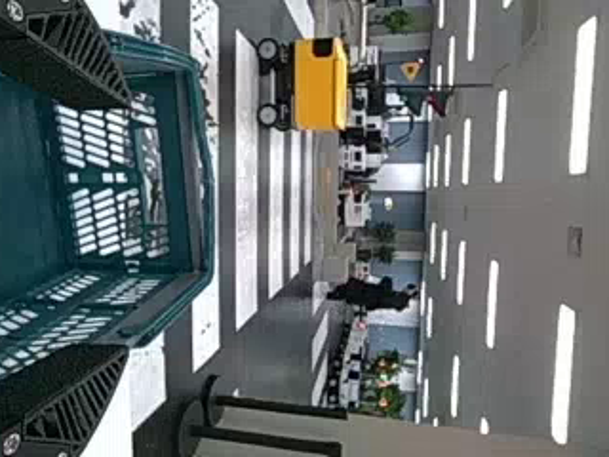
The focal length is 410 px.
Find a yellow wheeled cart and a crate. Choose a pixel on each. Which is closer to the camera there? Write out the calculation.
Yellow wheeled cart: pixel (307, 61), depth ≈ 335.2 cm
Crate: pixel (77, 187), depth ≈ 39.2 cm
Depths: 39.2 < 335.2
Answer: crate
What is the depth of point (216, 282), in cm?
274.8
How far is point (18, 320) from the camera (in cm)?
31.5
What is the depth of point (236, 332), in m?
3.175
